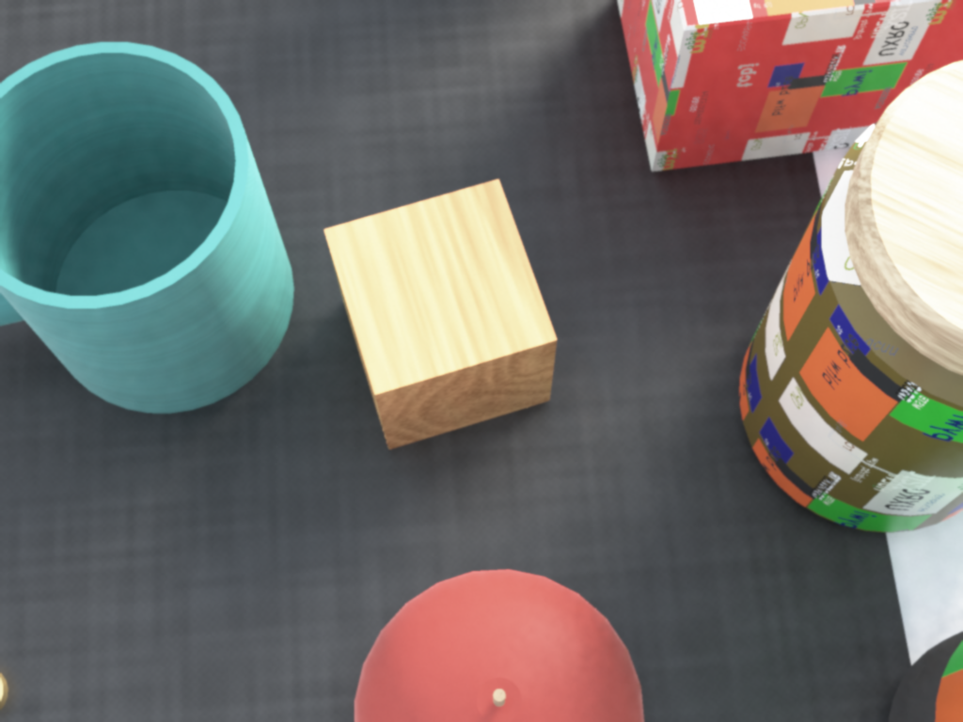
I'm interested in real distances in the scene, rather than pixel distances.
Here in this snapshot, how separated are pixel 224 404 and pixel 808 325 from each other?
166mm

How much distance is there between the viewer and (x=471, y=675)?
0.289 m

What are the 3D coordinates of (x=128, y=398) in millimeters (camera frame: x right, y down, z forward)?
(-95, 10, 364)

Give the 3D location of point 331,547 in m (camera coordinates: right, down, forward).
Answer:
(-0.040, 0.050, 0.361)

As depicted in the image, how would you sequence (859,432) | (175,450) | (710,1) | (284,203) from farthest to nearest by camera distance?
1. (284,203)
2. (175,450)
3. (710,1)
4. (859,432)

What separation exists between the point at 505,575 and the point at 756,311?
4.74 inches

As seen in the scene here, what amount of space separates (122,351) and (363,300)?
0.197 ft

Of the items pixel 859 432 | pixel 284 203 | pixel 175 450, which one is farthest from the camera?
pixel 284 203

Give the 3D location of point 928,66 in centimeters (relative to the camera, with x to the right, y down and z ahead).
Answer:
(12.0, -7.9, 36.2)

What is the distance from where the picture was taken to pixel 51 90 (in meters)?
0.334

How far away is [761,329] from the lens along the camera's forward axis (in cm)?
34.5

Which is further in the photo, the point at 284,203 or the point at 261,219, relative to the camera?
the point at 284,203

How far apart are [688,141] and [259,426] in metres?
0.146

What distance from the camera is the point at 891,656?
35.0cm

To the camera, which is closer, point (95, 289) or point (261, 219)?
point (261, 219)

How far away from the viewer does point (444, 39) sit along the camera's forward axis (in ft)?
1.365

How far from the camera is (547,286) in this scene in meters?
0.387

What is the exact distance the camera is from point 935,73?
26.7 centimetres

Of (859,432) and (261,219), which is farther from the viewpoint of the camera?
(261,219)

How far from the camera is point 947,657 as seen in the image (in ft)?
1.030

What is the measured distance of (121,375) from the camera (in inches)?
13.61

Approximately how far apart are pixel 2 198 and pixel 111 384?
0.180 feet

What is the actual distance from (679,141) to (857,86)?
0.165 ft
